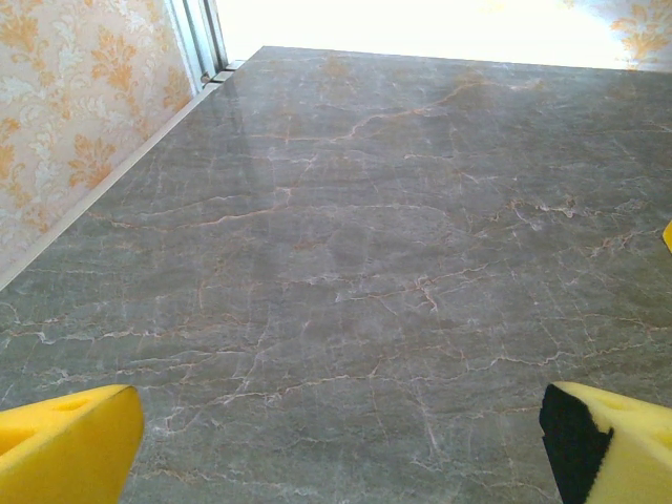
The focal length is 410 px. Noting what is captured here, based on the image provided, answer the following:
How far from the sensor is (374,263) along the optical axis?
22.5 cm

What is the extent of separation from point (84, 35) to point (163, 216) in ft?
0.602

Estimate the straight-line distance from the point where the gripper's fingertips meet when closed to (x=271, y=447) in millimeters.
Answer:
83

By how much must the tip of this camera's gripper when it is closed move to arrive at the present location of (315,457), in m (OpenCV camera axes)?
(-0.007, 0.044, 0.064)

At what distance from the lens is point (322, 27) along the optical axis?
426 millimetres

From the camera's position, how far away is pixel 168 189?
28.0cm

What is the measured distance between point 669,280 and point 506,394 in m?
0.113

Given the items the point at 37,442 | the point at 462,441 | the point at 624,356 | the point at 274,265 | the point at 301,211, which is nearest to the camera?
the point at 37,442

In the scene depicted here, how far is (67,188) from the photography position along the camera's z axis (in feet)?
1.083

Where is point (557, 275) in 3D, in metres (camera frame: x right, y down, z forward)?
(0.117, 0.012, 0.212)

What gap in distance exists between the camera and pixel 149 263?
23.4 centimetres

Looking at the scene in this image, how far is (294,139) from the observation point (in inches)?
12.45

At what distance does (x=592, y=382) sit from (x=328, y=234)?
0.147m

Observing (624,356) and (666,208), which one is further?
(666,208)

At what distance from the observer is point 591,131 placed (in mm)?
303

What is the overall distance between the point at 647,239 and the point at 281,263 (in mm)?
202

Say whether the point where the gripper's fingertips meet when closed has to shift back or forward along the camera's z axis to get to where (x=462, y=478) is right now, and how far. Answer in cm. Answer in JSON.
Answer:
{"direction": "forward", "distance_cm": 5.7}

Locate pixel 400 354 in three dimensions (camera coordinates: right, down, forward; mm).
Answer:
(31, 46, 186)

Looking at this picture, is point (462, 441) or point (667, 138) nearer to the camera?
point (462, 441)

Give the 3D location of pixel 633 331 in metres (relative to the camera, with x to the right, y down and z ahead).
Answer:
(0.139, 0.036, 0.188)

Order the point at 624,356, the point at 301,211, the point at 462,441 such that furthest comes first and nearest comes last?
the point at 301,211 → the point at 624,356 → the point at 462,441

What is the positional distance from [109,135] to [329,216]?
0.237 m

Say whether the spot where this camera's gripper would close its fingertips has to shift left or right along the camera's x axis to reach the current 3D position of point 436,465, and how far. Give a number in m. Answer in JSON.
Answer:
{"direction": "right", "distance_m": 0.038}

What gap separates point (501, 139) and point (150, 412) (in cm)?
28.3

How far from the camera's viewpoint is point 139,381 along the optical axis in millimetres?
184

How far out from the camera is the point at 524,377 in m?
0.176

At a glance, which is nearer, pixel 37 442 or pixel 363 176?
pixel 37 442
